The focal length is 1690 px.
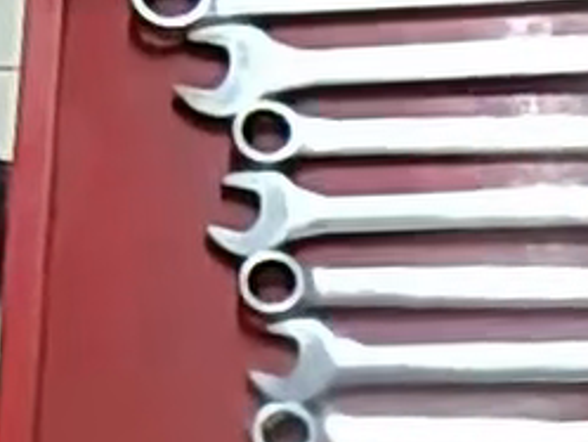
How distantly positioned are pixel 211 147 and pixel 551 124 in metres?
0.144

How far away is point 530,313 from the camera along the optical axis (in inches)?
26.76

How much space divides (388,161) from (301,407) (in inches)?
4.37

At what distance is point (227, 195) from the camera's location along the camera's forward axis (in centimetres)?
71.0

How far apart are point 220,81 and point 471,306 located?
0.476ft

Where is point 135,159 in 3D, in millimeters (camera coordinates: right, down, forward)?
(-68, -27, 733)

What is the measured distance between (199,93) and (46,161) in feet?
0.250

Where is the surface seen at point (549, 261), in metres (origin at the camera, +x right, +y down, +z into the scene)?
(0.104, 0.016, 0.686)

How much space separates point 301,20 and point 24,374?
191 mm

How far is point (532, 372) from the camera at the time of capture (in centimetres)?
67.0

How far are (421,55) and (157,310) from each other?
0.515 ft

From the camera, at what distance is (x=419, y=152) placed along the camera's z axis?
0.709m

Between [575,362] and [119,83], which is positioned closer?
[575,362]

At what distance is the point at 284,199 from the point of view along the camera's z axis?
70.0 cm

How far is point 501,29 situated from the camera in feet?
2.396

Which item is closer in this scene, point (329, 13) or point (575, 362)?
point (575, 362)

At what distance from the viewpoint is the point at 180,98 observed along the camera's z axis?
726 millimetres

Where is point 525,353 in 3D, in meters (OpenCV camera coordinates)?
(0.092, 0.053, 0.673)

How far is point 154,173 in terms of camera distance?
72.8 centimetres

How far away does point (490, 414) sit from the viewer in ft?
2.184
